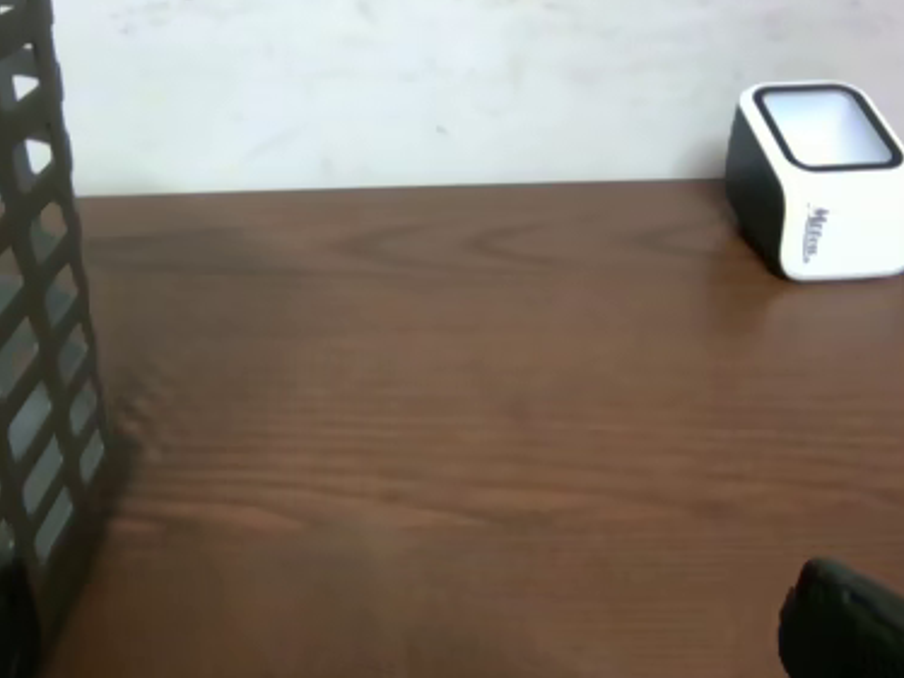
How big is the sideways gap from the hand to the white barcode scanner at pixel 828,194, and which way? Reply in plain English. To line the gripper up with the white barcode scanner at pixel 828,194, it needs to move 0.244 metres right.
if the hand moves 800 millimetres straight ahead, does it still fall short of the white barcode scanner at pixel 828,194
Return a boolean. false
